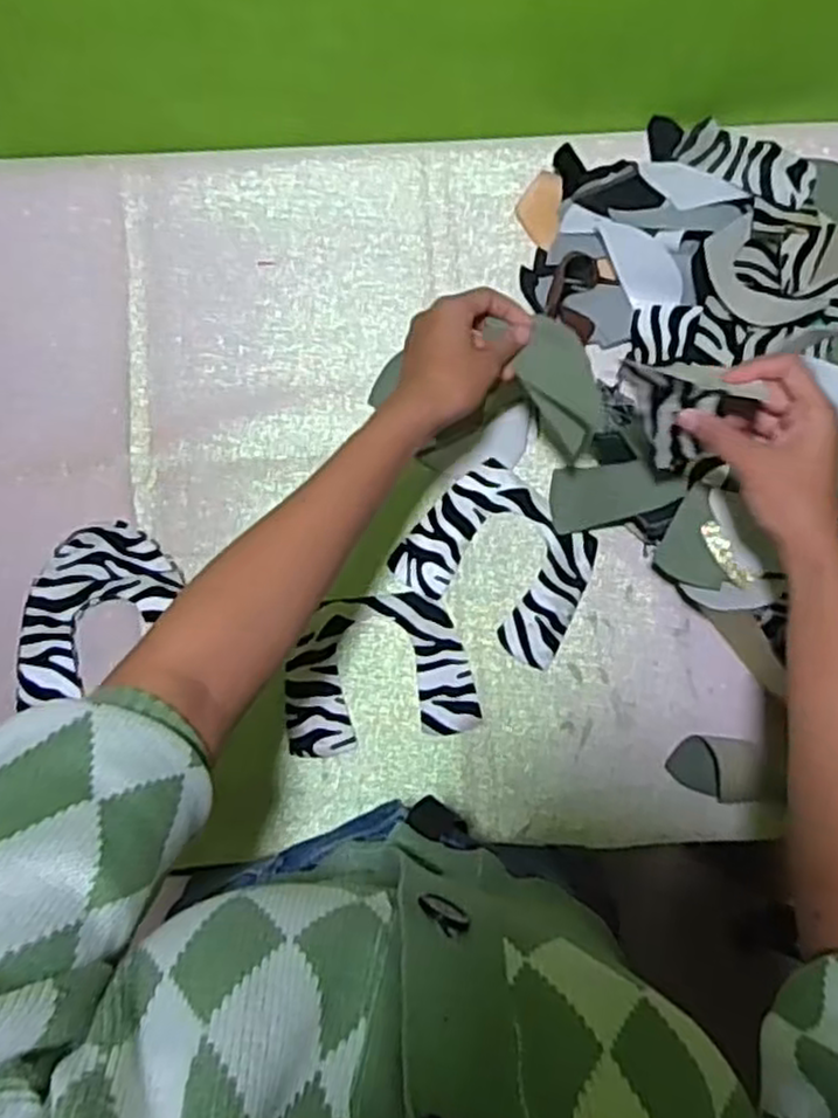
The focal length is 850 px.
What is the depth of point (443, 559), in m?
0.690
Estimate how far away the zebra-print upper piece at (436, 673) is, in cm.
68.4
